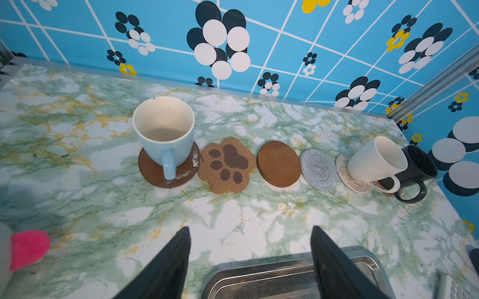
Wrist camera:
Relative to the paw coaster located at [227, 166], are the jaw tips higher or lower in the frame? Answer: The jaw tips are lower in the frame.
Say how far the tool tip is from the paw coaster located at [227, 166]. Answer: The fingertips are 27.3 cm from the paw coaster.
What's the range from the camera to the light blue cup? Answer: The depth is 30.6 cm.
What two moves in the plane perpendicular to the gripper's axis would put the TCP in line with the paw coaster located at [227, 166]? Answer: The gripper should go 4.4 cm left and 12.3 cm down.
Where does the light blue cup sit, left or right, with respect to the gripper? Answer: I'm going with left.
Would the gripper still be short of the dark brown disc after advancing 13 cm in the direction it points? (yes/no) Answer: yes
